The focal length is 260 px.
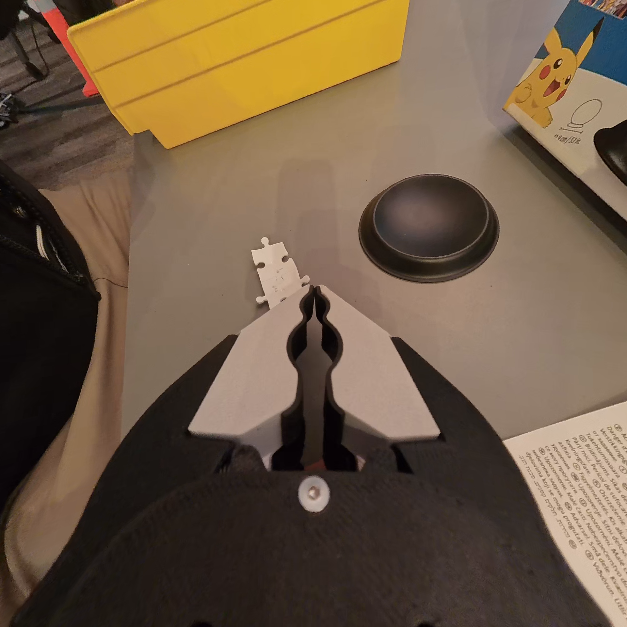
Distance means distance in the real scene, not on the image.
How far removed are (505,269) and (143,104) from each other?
1.096ft

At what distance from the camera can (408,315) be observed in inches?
6.46

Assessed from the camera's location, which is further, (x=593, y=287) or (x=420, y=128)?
(x=420, y=128)

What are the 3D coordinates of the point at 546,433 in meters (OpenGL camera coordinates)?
(0.112, -0.058, -0.127)

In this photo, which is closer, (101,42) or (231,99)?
(101,42)

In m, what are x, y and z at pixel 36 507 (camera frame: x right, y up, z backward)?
(-0.169, -0.119, -0.161)

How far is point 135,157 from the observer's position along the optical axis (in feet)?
0.972

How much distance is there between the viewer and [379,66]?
270 mm

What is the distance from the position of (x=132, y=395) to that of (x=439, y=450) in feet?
0.634

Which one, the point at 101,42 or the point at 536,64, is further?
the point at 101,42

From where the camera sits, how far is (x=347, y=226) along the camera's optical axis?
0.658ft

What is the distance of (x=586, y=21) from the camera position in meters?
0.145

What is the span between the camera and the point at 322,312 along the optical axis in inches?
4.86

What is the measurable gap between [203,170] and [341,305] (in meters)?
0.238

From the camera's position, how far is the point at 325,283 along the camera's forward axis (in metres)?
0.185

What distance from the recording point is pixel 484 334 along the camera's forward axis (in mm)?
151

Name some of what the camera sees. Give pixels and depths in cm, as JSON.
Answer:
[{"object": "yellow bin", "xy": [237, 68], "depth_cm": 24.0}, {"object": "printed leaflet", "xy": [576, 492], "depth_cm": 11.6}, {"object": "grey table", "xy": [339, 169], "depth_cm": 22.7}, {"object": "black round stand", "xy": [429, 234], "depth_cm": 17.0}]

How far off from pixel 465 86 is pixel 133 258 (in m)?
0.334
